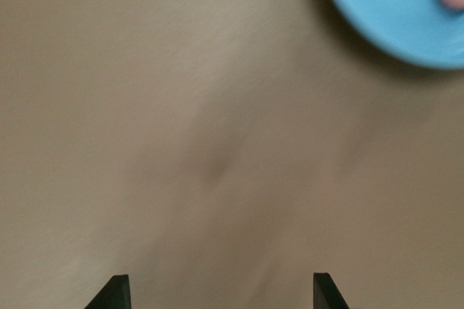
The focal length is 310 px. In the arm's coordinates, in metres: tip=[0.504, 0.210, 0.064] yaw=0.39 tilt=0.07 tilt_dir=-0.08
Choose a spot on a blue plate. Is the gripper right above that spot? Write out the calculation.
Blue plate: at (400, 21)
Going straight down, the gripper lands at: (220, 232)
Error right in the image ≈ 0.127 m
Error up in the image ≈ 0.149 m
Image right, in the arm's axes = (cos(yaw), sin(yaw)) = (cos(0.39), sin(0.39)) = (0.925, 0.380)
Image up, in the arm's axes = (-sin(yaw), cos(yaw)) = (-0.380, 0.925)
Move = error right × image right + error up × image up = 0.127 × (0.925, 0.380) + 0.149 × (-0.380, 0.925) = (0.061, 0.186) m
New position = tip + move = (0.504, 0.210) + (0.061, 0.186) = (0.565, 0.396) m
Length of the move = √(0.061² + 0.186²) = 0.196 m
Lined up (within 0.02 m)? 0.196 ≥ 0.02, so no
